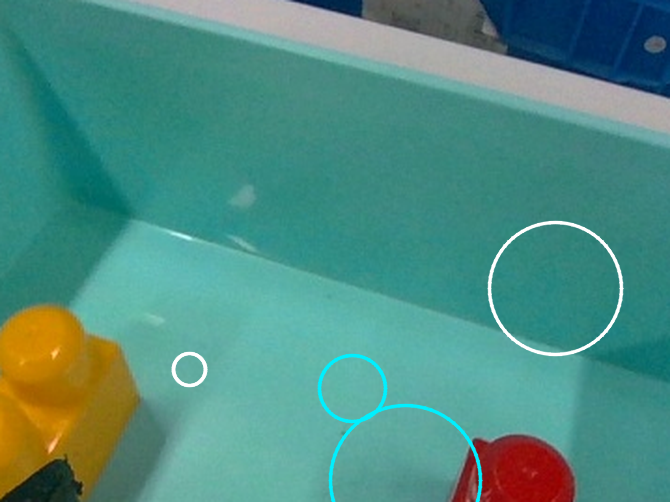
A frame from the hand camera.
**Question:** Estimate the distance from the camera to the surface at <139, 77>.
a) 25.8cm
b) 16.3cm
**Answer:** a)

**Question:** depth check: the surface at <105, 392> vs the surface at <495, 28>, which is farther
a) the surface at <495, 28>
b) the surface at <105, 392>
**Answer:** a)

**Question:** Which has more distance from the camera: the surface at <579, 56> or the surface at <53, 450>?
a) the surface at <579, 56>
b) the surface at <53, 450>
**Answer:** a)

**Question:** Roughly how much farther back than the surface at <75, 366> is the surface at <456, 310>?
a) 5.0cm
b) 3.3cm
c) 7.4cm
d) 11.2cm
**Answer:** c)

